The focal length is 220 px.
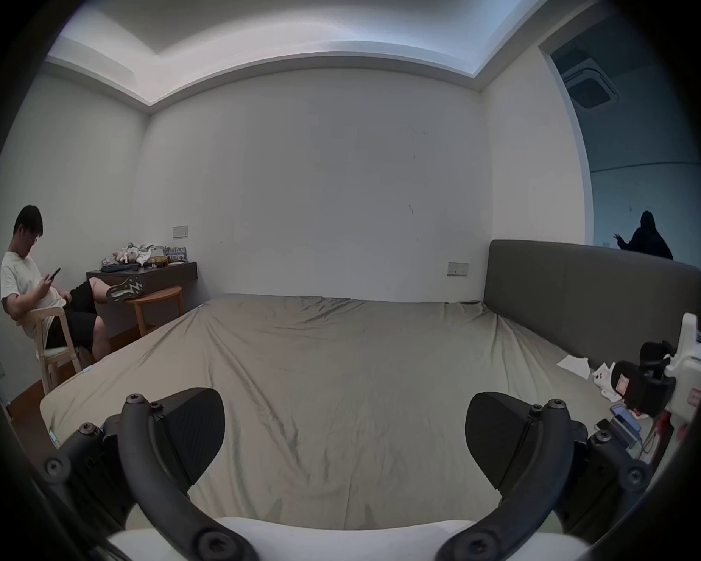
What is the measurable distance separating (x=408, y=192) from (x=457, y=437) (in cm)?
140.8

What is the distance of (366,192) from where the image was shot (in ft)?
4.526

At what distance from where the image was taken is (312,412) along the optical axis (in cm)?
46.6

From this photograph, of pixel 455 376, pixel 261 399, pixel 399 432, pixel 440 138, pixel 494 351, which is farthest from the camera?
pixel 440 138

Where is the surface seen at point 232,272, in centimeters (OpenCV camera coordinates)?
(-88.1, -6.1, 146.5)

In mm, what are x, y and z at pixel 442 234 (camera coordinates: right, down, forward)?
(655, -327, 1431)

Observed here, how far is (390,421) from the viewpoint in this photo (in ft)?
1.450

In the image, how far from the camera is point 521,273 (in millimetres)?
1037

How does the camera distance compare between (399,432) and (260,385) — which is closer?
(399,432)

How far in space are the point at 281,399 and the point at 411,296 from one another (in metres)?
1.200

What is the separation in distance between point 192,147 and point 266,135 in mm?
707

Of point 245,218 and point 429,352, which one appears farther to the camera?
point 245,218

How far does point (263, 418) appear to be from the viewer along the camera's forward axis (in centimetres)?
41.8

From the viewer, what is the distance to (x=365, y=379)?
620 mm

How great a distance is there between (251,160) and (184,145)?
0.765m

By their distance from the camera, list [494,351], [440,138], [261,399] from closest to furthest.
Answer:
1. [261,399]
2. [494,351]
3. [440,138]

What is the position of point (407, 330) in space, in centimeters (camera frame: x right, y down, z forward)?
(27.5, 24.0, 100.4)

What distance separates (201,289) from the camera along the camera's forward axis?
1487 millimetres

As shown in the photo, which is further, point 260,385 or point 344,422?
point 260,385

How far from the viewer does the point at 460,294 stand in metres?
1.504

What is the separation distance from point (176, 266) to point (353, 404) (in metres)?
1.504

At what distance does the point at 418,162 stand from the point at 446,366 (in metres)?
1.324

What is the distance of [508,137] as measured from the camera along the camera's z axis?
3.438 ft
